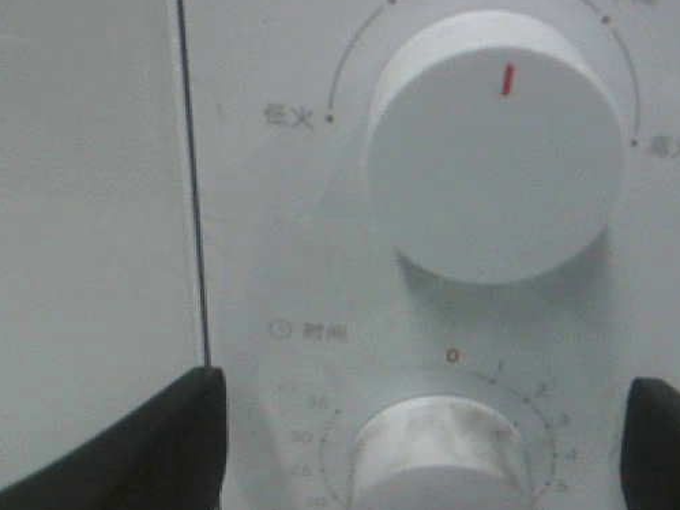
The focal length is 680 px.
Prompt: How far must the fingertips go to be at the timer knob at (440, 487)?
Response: Close to 1.3 centimetres.

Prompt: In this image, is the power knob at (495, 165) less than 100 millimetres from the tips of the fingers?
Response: yes

